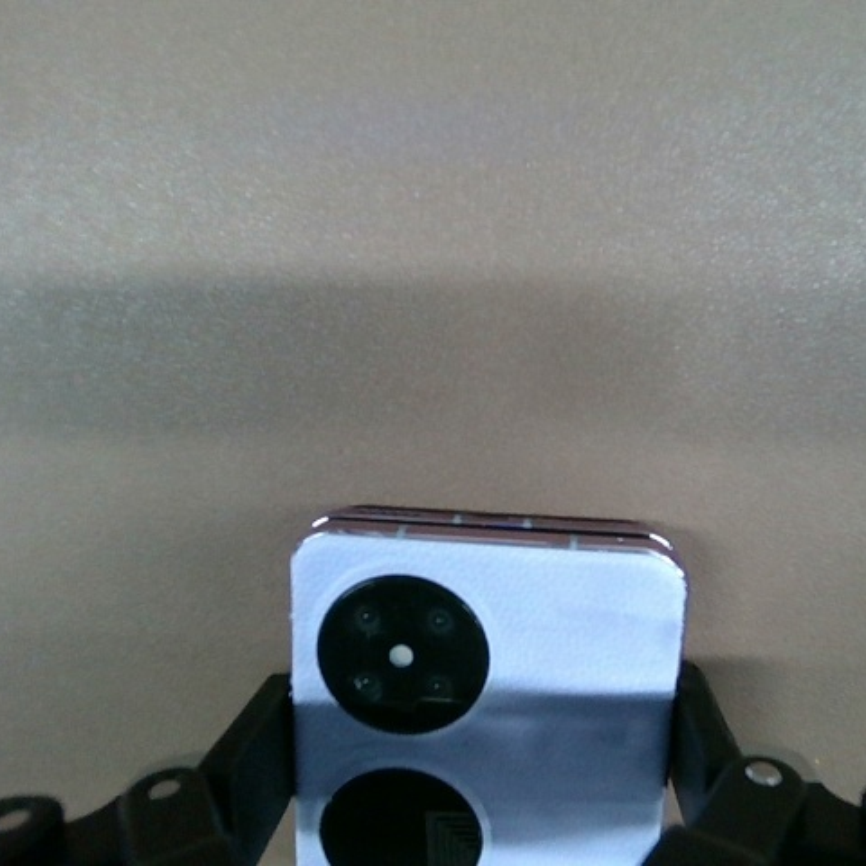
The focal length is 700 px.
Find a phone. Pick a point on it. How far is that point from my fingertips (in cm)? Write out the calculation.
Where the fingertips would meet: at (485, 690), depth ~ 16.4 cm
Phone: at (484, 675), depth ~ 12.9 cm
Ahead = object depth - fingertip depth = 12.9 - 16.4 = -3.5 cm
Right of the fingertips ~ 0.2 cm
Down from the fingertips ~ -1.5 cm
Straight-line distance = sqrt(ahead**2 + right**2 + down**2) = sqrt((-3.5)**2 + 0.2**2 + (-1.5)**2) = 3.8 cm
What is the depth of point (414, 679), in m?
0.13
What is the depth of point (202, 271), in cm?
12.8
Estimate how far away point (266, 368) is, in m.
0.13
